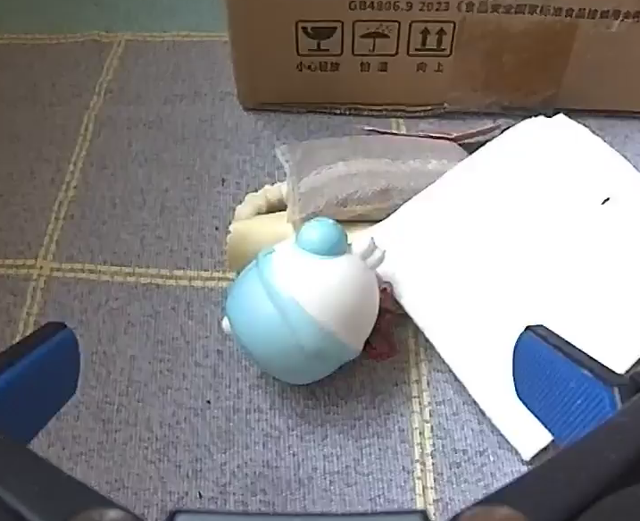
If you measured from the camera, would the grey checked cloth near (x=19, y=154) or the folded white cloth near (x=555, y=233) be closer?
The folded white cloth.
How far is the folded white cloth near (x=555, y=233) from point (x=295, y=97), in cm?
13.5 cm.
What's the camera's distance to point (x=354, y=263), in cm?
20.7 cm.
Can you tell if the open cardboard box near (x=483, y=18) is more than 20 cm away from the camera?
Yes.
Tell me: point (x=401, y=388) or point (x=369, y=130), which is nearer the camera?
Point (x=401, y=388).
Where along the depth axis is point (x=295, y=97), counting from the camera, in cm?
29.7 cm.
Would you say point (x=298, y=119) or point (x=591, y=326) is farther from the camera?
Point (x=298, y=119).
